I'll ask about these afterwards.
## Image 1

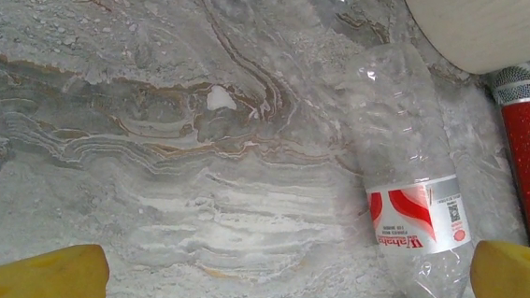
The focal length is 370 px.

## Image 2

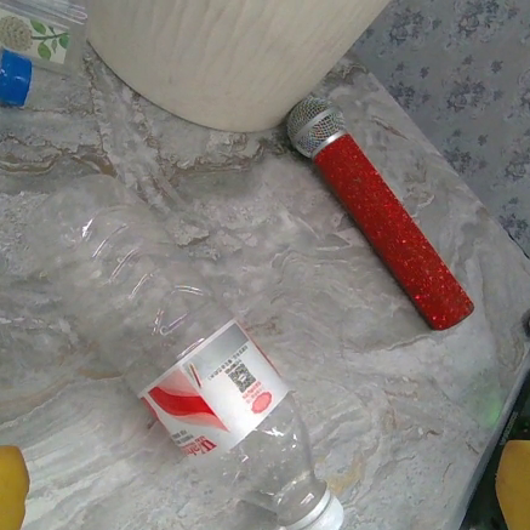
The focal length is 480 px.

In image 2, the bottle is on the left.
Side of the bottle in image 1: right.
